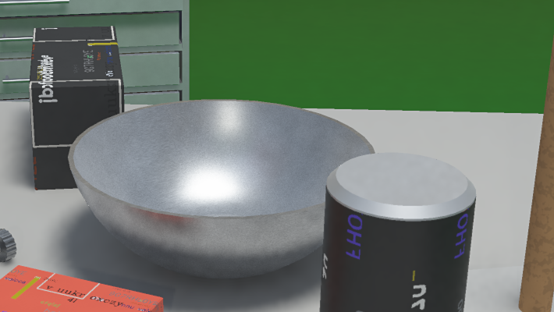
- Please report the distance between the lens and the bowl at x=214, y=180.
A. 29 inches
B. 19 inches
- A. 29 inches
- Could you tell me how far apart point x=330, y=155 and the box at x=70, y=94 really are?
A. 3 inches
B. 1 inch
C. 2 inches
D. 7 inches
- D. 7 inches
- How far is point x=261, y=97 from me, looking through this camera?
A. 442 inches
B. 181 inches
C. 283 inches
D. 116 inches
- D. 116 inches
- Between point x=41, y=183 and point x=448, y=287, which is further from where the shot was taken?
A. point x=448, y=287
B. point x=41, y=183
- B. point x=41, y=183
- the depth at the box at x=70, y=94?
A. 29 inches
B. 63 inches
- A. 29 inches
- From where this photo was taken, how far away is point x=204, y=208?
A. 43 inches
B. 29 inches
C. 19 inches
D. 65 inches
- B. 29 inches
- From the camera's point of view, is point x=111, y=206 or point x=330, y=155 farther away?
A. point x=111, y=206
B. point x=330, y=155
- B. point x=330, y=155
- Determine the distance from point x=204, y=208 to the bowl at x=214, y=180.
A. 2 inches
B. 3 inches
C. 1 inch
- C. 1 inch
